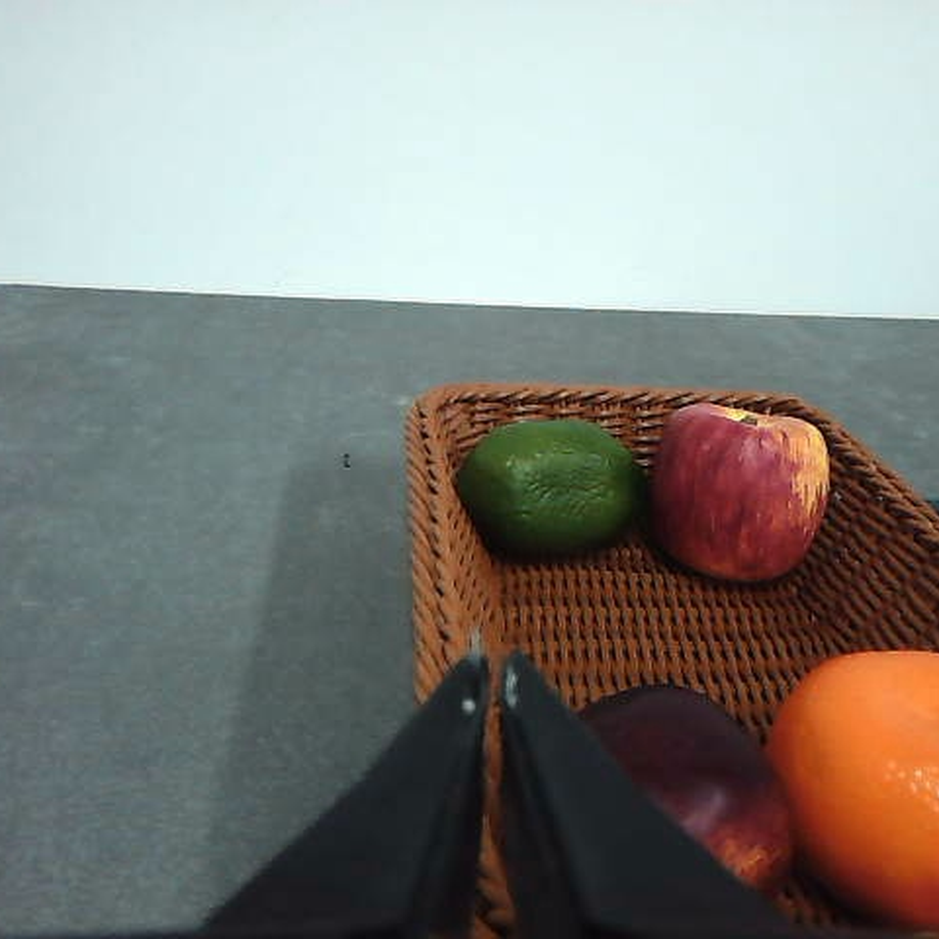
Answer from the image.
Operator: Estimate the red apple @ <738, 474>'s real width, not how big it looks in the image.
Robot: 67 millimeters.
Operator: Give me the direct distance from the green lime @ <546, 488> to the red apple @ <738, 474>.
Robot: 74 millimeters.
